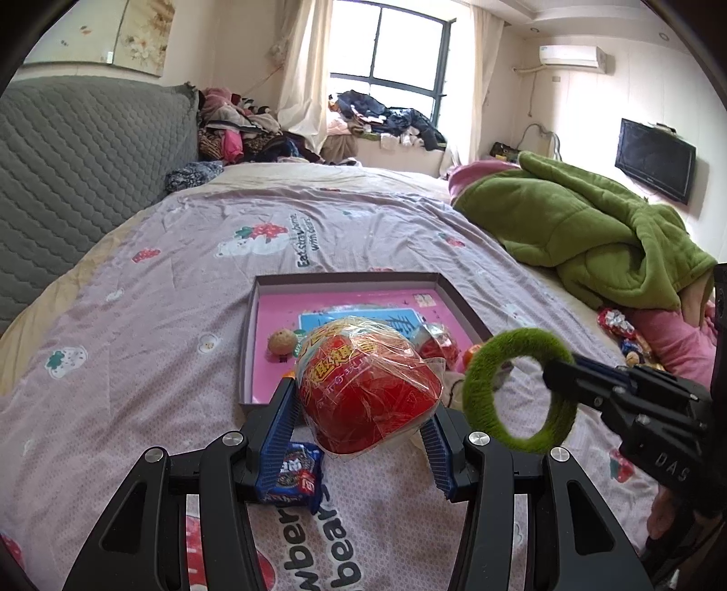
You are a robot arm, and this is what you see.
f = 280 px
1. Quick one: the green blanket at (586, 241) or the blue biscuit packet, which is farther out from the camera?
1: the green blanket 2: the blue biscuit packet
1
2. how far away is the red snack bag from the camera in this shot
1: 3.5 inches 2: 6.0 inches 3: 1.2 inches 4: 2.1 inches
1
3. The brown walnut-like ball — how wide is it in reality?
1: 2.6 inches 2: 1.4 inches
2
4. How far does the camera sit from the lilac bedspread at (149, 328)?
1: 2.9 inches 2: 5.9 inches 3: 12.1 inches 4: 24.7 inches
3
